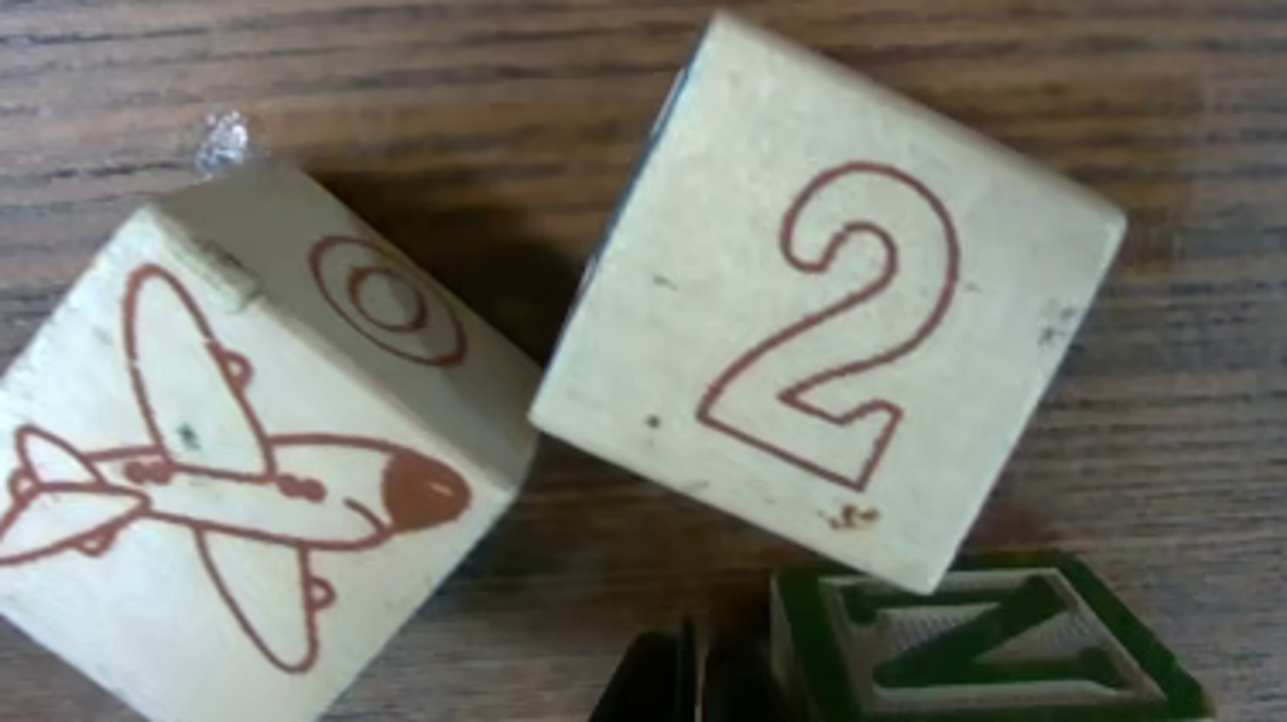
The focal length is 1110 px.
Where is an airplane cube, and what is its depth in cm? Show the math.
Pixel: (217, 477)
Edge pixels: (75, 670), (400, 255)
Apparent size = √((400 − 75)² + (670 − 255)²) = 527 px
Actual size ≈ 3.7 cm
Depth = focal length × actual size / apparent size = 1110 × 3.7 / 527 = 7.8 cm
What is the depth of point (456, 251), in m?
0.10
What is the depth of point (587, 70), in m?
0.10
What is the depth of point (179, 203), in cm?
7.2
